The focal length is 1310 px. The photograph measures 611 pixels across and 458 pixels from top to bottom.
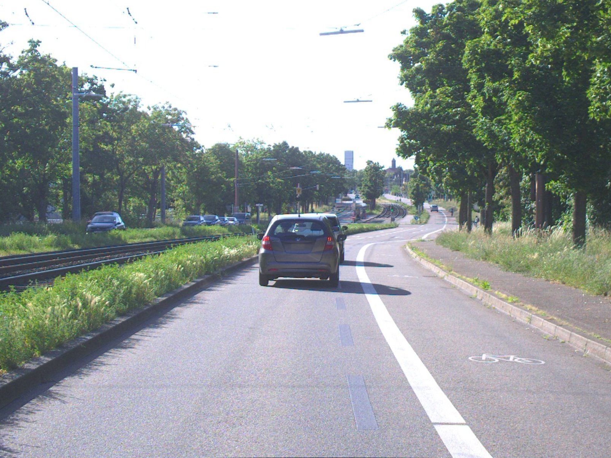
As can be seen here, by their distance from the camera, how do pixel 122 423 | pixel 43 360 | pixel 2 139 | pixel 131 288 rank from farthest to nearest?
pixel 2 139 > pixel 131 288 > pixel 43 360 > pixel 122 423

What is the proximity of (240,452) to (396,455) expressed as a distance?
98 centimetres

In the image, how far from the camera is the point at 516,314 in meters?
21.2

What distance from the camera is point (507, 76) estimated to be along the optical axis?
31.0 metres

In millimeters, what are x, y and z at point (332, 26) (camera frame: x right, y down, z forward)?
(968, -7213, 46986)

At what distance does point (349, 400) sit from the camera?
10478 millimetres

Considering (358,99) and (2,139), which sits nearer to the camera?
(2,139)

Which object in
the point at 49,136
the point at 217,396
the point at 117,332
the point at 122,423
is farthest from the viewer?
the point at 49,136

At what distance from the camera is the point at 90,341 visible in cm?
1363

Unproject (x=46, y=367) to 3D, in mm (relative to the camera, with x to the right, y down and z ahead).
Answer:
(-2244, 1192, 11351)

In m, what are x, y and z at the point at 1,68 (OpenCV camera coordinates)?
(-14.34, -7.55, 61.81)

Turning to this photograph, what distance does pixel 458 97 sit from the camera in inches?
1805

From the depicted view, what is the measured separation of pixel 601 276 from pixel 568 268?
477 cm

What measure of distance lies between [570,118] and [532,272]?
372 centimetres

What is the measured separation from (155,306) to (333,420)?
953 cm

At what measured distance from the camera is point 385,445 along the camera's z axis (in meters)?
8.49

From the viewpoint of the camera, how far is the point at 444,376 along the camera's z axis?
12.3 metres

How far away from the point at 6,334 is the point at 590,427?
489 centimetres

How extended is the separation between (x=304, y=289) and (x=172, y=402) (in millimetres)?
15544

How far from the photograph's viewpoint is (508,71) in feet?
102

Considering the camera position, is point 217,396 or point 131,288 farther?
point 131,288

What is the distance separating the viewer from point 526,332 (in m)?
17.8

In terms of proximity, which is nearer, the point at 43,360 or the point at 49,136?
the point at 43,360
